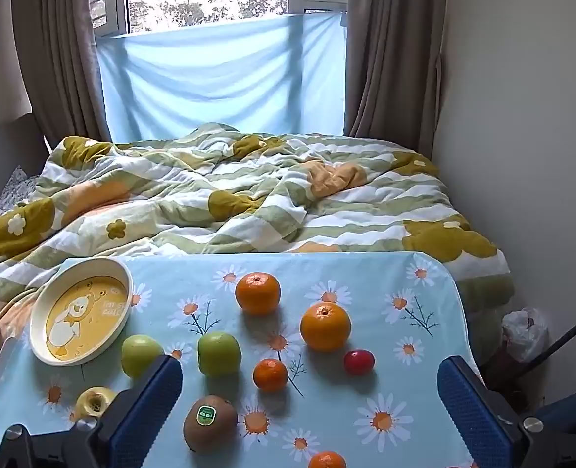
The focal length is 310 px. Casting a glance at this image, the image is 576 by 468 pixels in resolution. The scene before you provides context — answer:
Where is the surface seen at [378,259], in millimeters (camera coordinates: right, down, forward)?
(142, 38, 461)

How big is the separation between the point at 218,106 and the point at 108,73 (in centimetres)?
68.8

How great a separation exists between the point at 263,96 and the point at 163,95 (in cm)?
54.0

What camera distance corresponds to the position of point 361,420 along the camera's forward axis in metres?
0.268

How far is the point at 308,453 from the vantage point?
24.4cm

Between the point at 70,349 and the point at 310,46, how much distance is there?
1.529m

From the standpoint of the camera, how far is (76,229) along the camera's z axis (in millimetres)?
789

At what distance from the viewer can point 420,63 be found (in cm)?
116.6

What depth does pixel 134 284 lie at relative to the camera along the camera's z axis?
0.431 metres

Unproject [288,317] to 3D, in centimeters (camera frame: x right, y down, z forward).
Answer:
(0.0, 10.7, 38.1)

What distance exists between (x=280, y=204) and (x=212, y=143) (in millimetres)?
609

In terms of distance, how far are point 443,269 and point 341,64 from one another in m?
1.327

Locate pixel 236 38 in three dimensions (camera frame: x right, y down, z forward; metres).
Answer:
(-0.269, -0.986, 1.282)

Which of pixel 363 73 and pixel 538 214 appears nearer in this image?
pixel 538 214

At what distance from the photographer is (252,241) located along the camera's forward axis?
70.1 centimetres

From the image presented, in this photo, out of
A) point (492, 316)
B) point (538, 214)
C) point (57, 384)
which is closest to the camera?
point (57, 384)

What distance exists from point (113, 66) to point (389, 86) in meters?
1.438

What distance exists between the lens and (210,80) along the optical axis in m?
1.405

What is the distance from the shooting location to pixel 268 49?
1322mm

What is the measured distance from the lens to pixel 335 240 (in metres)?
0.742

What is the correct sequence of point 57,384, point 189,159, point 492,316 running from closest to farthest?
point 57,384
point 492,316
point 189,159

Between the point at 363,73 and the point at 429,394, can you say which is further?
the point at 363,73

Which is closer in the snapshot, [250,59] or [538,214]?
[538,214]
